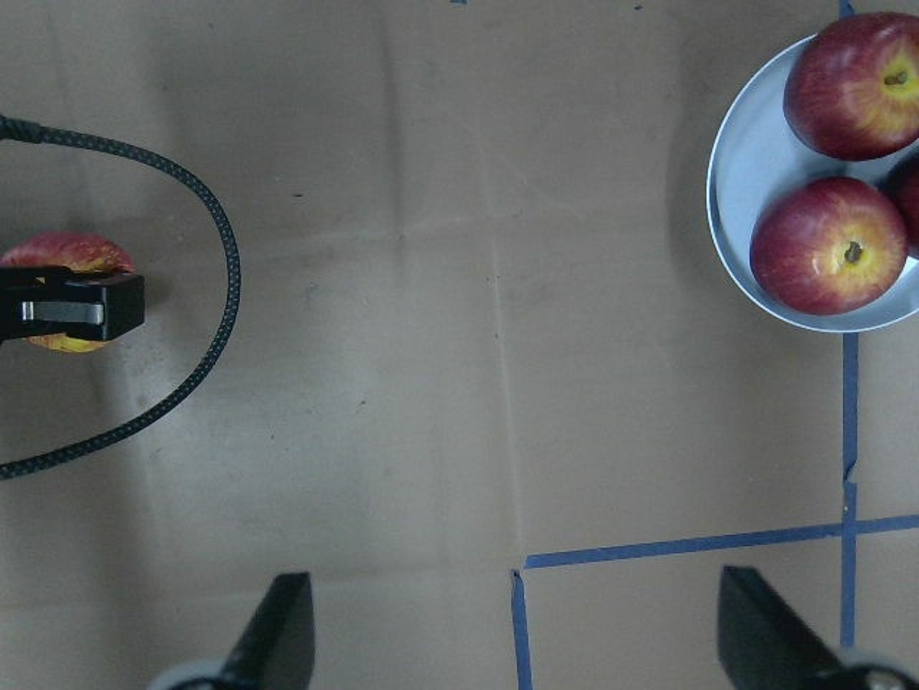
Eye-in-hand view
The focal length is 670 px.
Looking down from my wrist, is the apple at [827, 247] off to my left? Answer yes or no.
No
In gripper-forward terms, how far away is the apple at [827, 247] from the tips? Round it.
Roughly 22 cm ahead of the tips.
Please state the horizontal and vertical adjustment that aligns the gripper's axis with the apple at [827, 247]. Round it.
Move the gripper 19 cm right and 9 cm up.
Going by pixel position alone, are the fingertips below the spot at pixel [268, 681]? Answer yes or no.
No.
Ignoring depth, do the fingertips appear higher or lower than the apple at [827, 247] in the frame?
In the frame, the fingertips appear lower than the apple at [827, 247].
